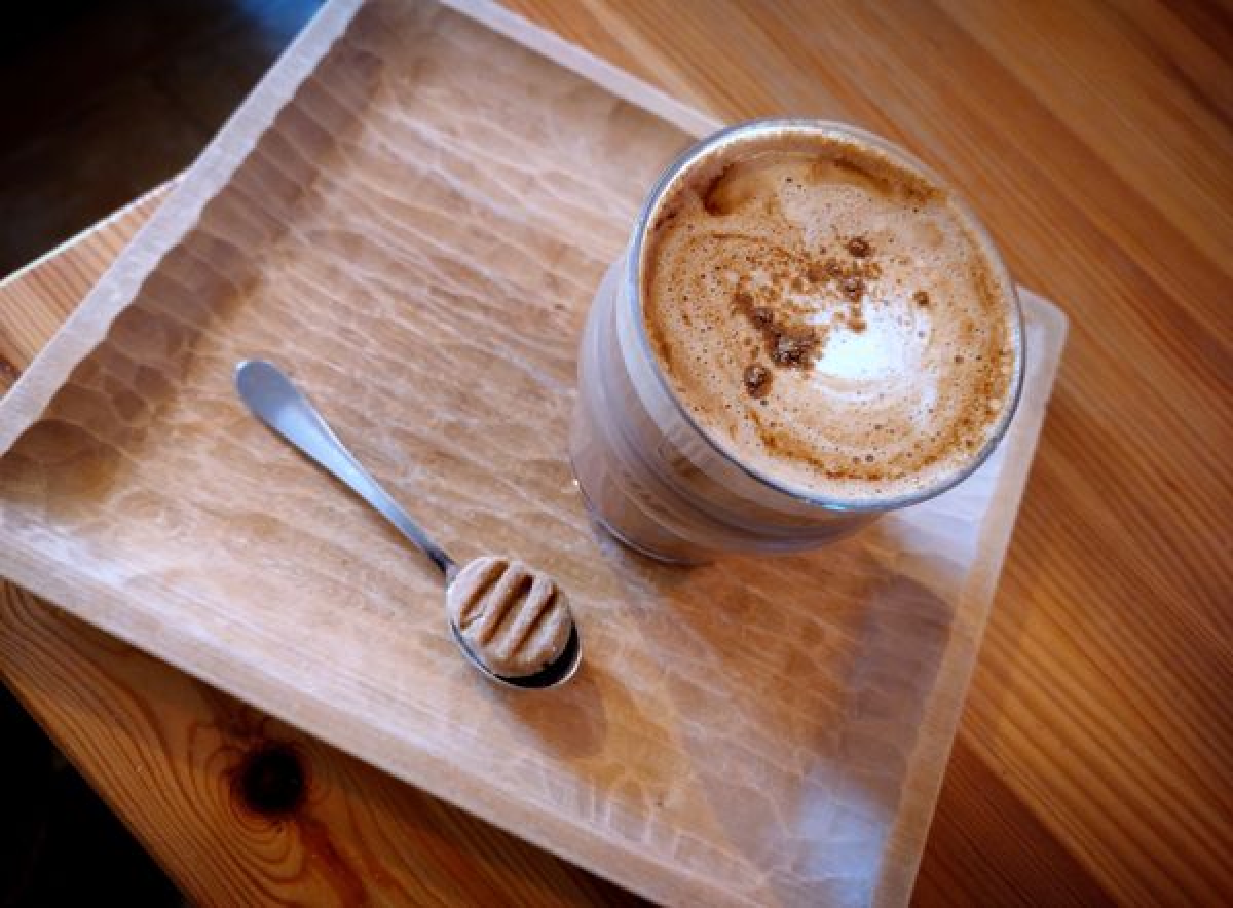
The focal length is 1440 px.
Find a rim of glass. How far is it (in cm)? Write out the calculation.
Pixel: (899, 159)
Opposite edges: (685, 150), (973, 471)
Apparent span = √((973 - 685)² + (471 - 150)²) = 431 px
Real span ≈ 9.6 cm
Depth = focal length · real span / apparent span = 1440 · 9.6 / 431 = 32.1 cm
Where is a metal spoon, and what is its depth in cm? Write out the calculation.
Pixel: (356, 479)
Opposite edges: (241, 364), (553, 685)
Apparent span = √((553 - 241)² + (685 - 364)²) = 448 px
Real span ≈ 11.0 cm
Depth = focal length · real span / apparent span = 1440 · 11.0 / 448 = 35.4 cm
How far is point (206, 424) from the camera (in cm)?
35.2
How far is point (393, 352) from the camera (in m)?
0.368
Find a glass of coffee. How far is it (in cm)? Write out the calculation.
Pixel: (792, 346)
Opposite edges: (594, 514), (960, 202)
Apparent span = √((960 - 594)² + (514 - 202)²) = 481 px
Real span ≈ 10.7 cm
Depth = focal length · real span / apparent span = 1440 · 10.7 / 481 = 32.0 cm
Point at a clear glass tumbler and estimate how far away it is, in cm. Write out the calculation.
Pixel: (668, 444)
Opposite edges: (660, 559), (800, 120)
Apparent span = √((800 - 660)² + (559 - 120)²) = 461 px
Real span ≈ 10.4 cm
Depth = focal length · real span / apparent span = 1440 · 10.4 / 461 = 32.5 cm
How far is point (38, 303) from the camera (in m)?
0.360
